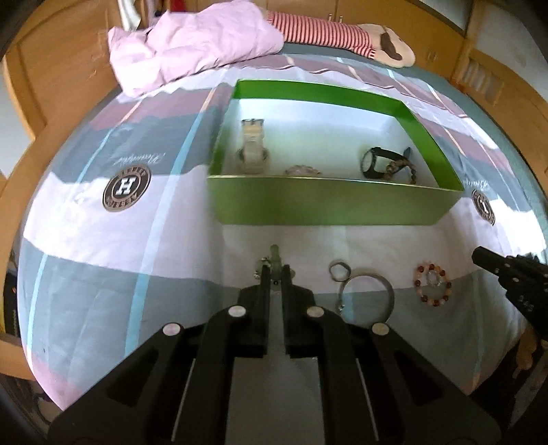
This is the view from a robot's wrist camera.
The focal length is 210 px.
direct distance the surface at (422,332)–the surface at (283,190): 20.4 cm
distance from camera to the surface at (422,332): 15.3 cm
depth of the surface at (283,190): 16.6 cm
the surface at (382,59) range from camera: 67.3 cm
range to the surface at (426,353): 13.9 cm
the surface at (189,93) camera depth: 37.4 cm
